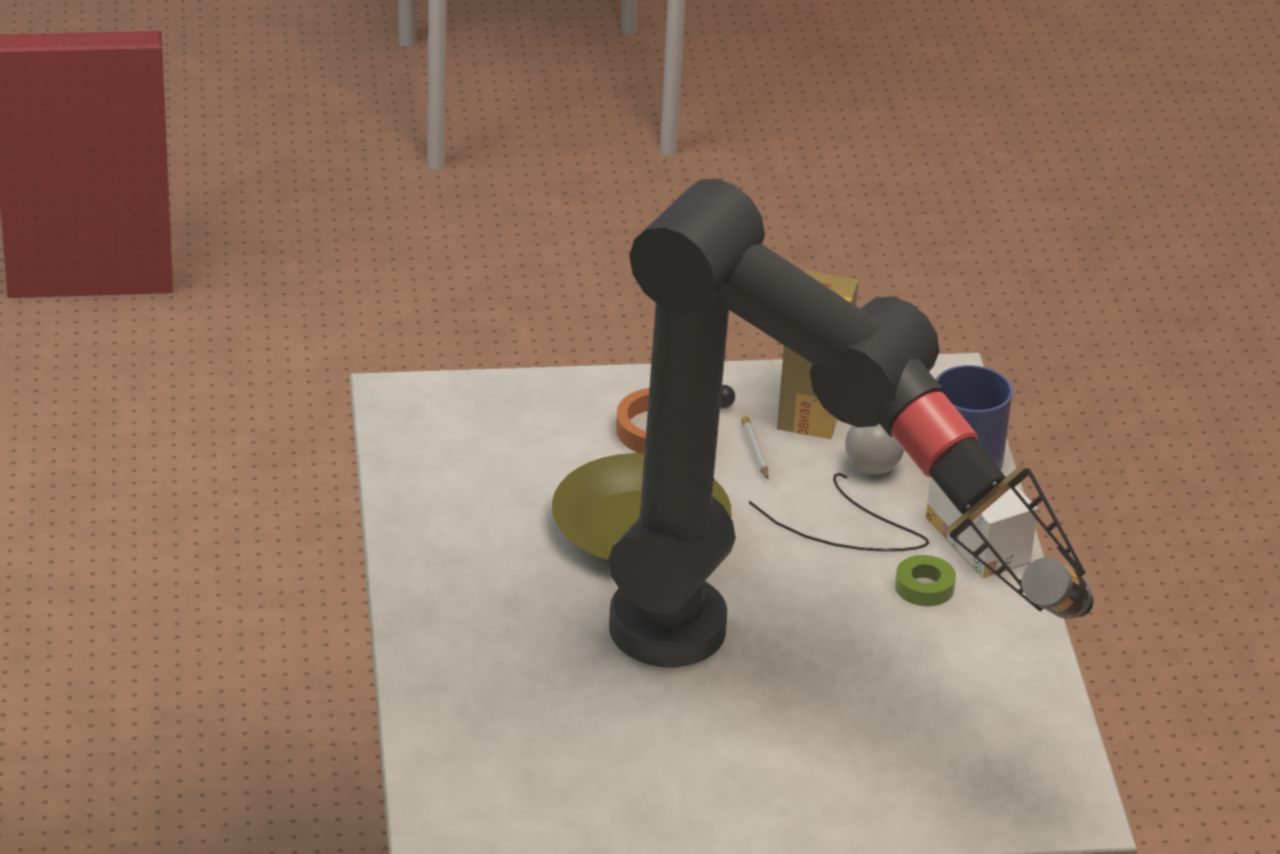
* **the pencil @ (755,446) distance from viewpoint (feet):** 13.4
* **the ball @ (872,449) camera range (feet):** 13.2
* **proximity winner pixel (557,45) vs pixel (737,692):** pixel (737,692)
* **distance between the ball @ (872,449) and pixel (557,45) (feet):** 7.4
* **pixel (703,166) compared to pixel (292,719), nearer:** pixel (292,719)
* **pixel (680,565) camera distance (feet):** 12.1
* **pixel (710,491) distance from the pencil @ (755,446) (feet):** 1.3
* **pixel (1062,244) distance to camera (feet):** 18.8
